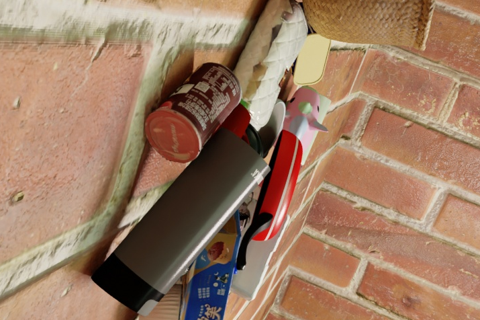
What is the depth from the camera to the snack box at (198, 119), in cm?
74.0
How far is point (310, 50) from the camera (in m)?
1.061
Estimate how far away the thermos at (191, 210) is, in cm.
75.7
